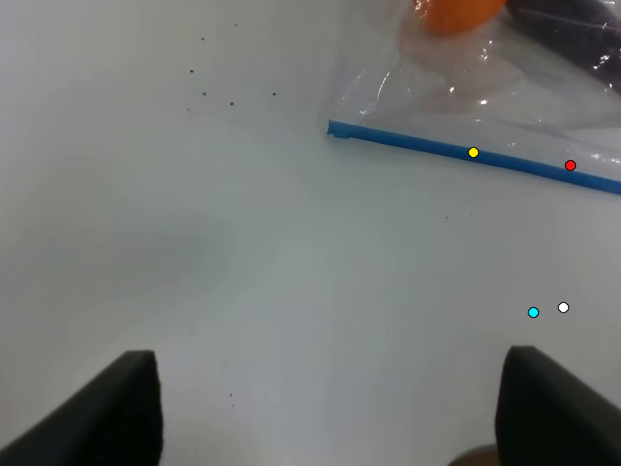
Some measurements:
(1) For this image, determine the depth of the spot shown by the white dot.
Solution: Approximately 0.357 m.
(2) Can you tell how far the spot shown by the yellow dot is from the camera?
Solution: The camera is 0.410 m from the spot shown by the yellow dot.
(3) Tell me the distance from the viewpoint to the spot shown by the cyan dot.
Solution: Approximately 0.355 m.
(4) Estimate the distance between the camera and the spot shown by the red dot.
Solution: Looks like 0.407 m.
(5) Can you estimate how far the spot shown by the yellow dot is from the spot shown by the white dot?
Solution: Looks like 0.135 m.
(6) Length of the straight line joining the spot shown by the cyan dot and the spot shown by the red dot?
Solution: Approximately 0.132 m.
